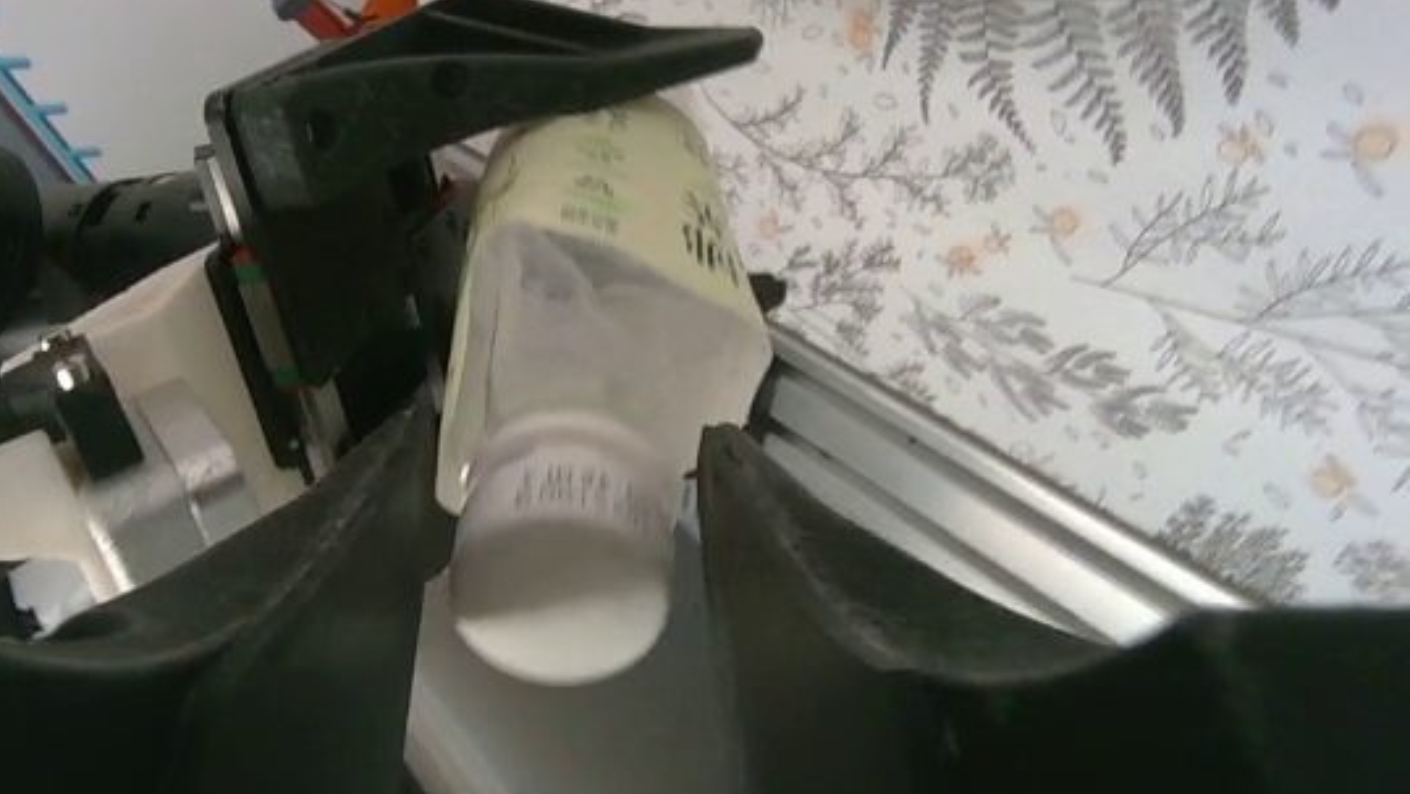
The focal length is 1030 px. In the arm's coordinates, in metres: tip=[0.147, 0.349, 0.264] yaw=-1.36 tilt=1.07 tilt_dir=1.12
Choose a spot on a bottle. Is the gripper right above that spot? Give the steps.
Bottle: pixel (604, 323)
Where the gripper would land: (1314, 226)
Offset right in the image ≈ -0.012 m
Offset up in the image ≈ 0.012 m, after correcting for the viewing angle (in raw pixels, the point is below the landing spot)
Image right, in the arm's axes = (cos(yaw), sin(yaw)) = (cos(-1.36), sin(-1.36)) = (0.209, -0.978)
Image up, in the arm's axes = (-sin(yaw), cos(yaw)) = (0.978, 0.209)
Move = offset right × image right + offset up × image up = -0.012 × (0.209, -0.978) + 0.012 × (0.978, 0.209) = (0.009, 0.014) m
Goal = tip + move = (0.147, 0.349) + (0.009, 0.014) = (0.156, 0.363) m
Length of the move = √(0.009² + 0.014²) = 0.017 m
Lined up (within 0.02 m)? 0.017 < 0.02, so yes
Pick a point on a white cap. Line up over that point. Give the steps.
White cap: pixel (567, 580)
Where the gripper would land: (1314, 226)
Offset right in the image ≈ 0.016 m, after correcting for the viewing angle (in raw pixels, the point is left of the landing spot)
Offset up in the image ≈ -0.011 m
Image right, in the arm's axes = (cos(yaw), sin(yaw)) = (cos(-1.36), sin(-1.36)) = (0.209, -0.978)
Image up, in the arm's axes = (-sin(yaw), cos(yaw)) = (0.978, 0.209)
Move = offset right × image right + offset up × image up = 0.016 × (0.209, -0.978) + (-0.011) × (0.978, 0.209) = (-0.007, -0.018) m
Goal = tip + move = (0.147, 0.349) + (-0.007, -0.018) = (0.140, 0.331) m
Length of the move = √((-0.007)² + (-0.018)²) = 0.019 m
Lined up before moving (within 0.02 m)? 0.019 < 0.02, so yes
